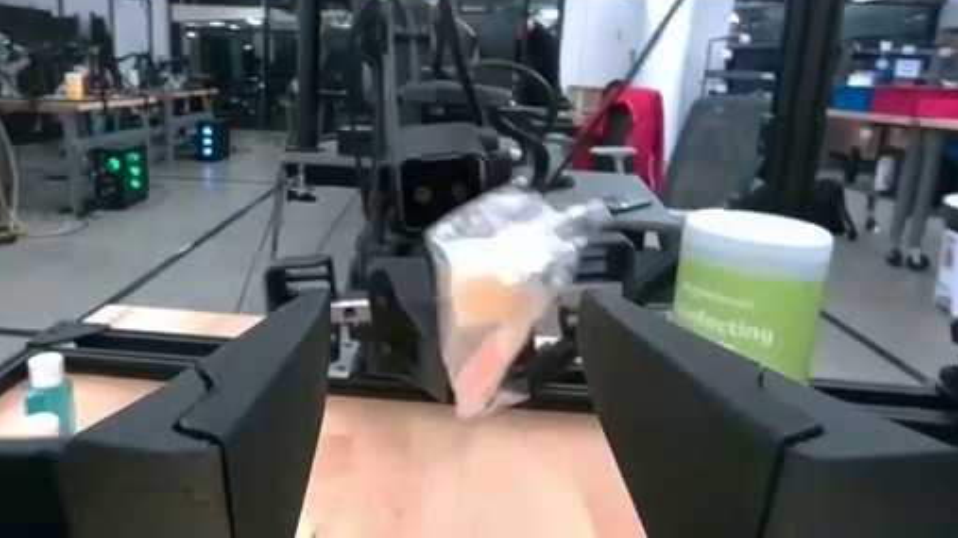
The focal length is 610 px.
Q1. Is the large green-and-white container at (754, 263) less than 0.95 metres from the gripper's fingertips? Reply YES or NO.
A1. YES.

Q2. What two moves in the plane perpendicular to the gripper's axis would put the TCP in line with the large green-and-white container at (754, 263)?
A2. 0.260 metres to the right and 0.144 metres down.

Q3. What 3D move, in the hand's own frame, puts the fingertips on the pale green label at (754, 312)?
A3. 0.263 metres to the right, 0.181 metres down and 0.313 metres forward.

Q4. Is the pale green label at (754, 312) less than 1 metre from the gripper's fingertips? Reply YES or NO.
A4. YES.

